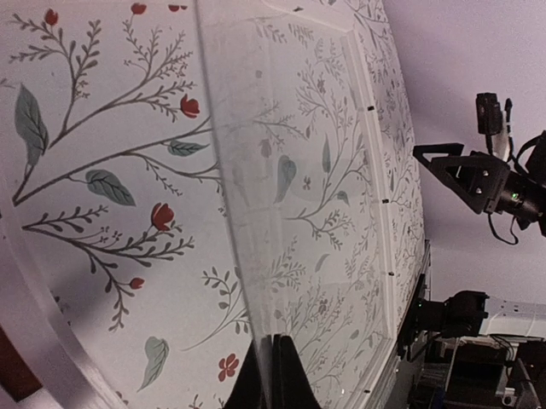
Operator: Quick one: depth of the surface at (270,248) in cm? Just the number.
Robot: 17.4
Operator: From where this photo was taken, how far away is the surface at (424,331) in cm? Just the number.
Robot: 52.2
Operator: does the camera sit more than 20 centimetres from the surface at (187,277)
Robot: Nope
